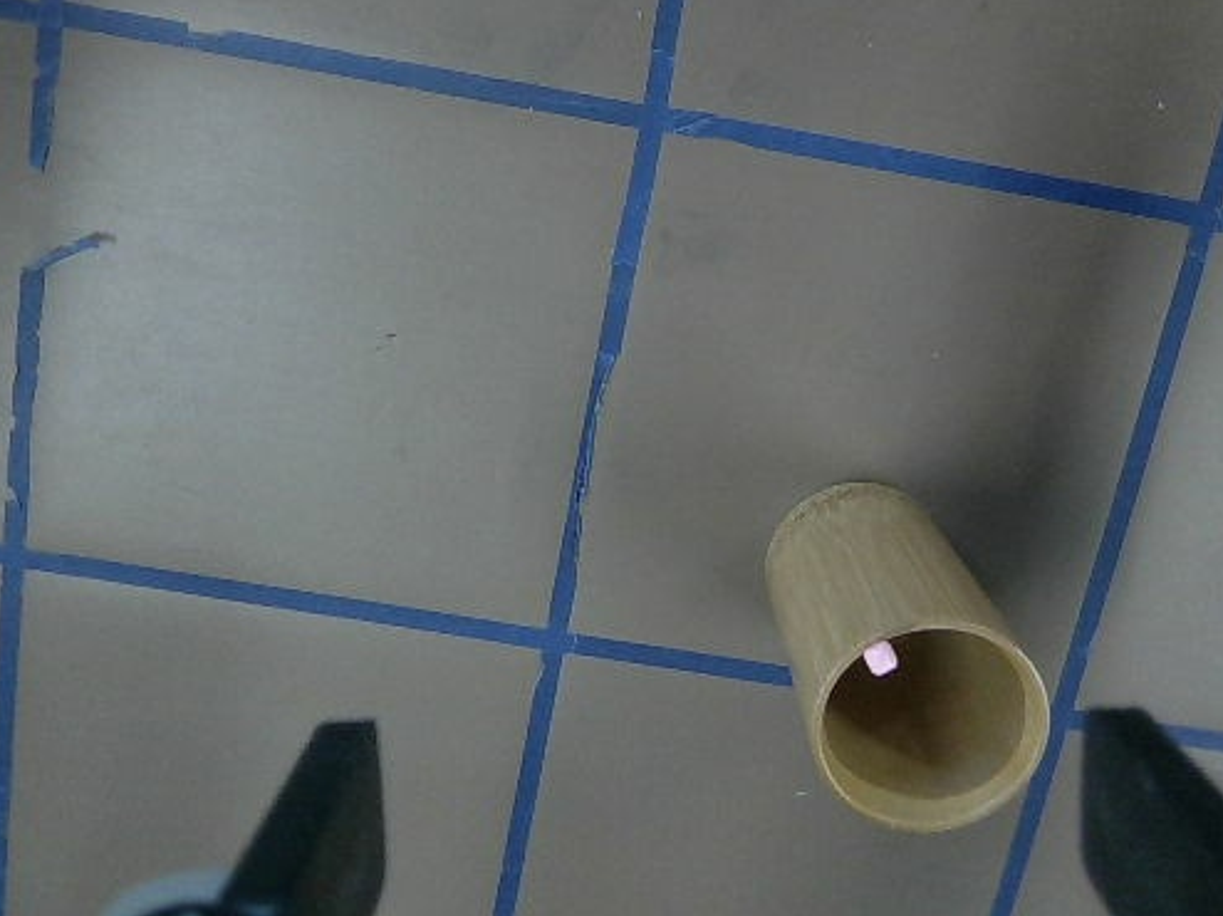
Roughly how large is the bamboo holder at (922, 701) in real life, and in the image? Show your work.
Physical size ≈ 14.3 cm
Opposite edges: (790, 513), (988, 810)
Size in the image = √((988 - 790)² + (810 - 513)²) = 357 px
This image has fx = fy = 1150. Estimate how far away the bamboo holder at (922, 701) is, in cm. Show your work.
Depth = focal length · physical size / size in the image = 1150 · 14.3 / 357 = 46.1 cm
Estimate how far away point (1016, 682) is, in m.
0.40
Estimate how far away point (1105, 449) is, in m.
0.51
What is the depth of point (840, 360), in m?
0.49
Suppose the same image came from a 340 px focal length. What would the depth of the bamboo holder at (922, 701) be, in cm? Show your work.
Depth = focal length · physical size / size in the image = 340 · 14.3 / 357 = 13.6 cm
